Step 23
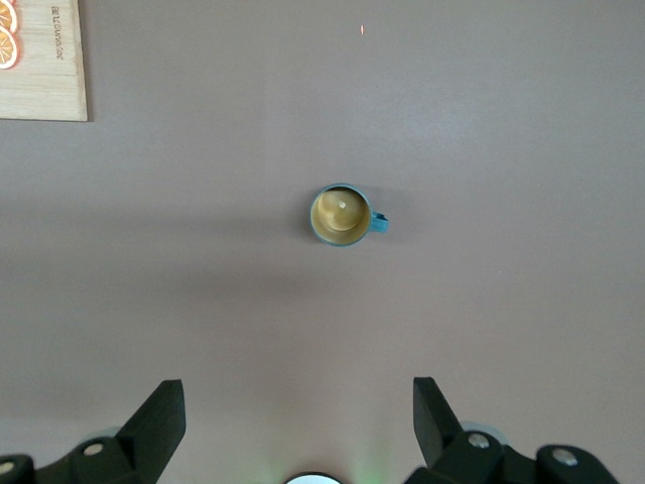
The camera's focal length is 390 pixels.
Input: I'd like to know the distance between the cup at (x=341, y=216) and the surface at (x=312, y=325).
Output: Roughly 188 mm
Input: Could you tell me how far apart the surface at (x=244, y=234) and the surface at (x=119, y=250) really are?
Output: Roughly 215 mm
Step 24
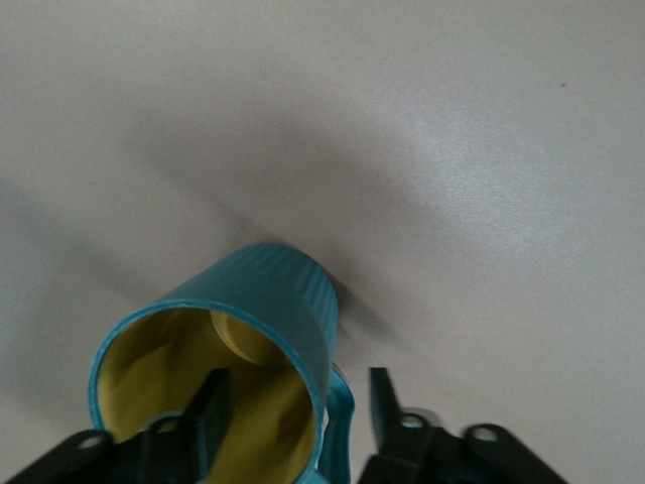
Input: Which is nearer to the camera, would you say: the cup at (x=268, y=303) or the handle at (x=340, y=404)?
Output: The cup
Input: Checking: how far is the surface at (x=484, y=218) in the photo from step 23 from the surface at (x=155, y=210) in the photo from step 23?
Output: Roughly 517 mm
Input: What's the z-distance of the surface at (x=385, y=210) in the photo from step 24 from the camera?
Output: Roughly 201 mm
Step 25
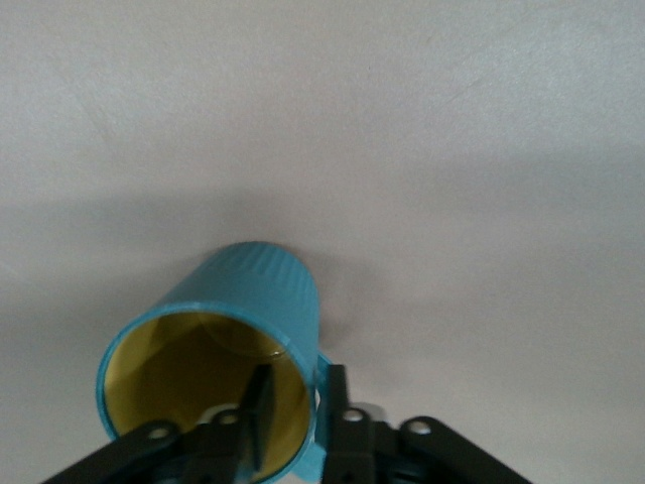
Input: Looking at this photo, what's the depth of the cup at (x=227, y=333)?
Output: Roughly 226 mm
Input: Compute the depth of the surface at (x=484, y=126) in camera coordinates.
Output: Roughly 207 mm
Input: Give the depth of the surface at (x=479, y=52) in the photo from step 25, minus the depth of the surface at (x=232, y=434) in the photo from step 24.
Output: 35 mm
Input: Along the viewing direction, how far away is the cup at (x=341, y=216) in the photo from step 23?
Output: Roughly 605 mm
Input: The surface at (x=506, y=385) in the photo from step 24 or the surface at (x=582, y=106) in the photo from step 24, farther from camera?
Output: The surface at (x=506, y=385) in the photo from step 24
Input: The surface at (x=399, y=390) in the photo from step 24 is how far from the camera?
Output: Roughly 221 mm
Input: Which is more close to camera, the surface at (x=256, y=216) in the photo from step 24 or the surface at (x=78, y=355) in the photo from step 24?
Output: The surface at (x=256, y=216) in the photo from step 24
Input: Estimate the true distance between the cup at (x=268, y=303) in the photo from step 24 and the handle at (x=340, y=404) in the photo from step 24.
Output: Roughly 97 mm
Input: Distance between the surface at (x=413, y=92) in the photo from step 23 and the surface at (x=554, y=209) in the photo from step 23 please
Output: Roughly 275 mm
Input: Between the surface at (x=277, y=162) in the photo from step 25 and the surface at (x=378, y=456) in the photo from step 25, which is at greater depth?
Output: The surface at (x=277, y=162) in the photo from step 25
